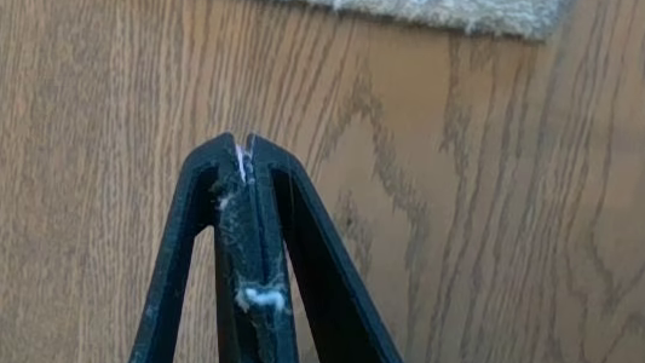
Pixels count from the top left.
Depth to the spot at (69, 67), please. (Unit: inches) 16.7 inches.
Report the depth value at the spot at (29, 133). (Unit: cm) 43.6 centimeters.
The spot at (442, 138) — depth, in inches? 18.7 inches.
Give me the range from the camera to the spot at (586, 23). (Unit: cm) 45.9 centimeters.
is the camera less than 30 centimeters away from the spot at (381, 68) Nope.
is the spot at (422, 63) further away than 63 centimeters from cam Nope.
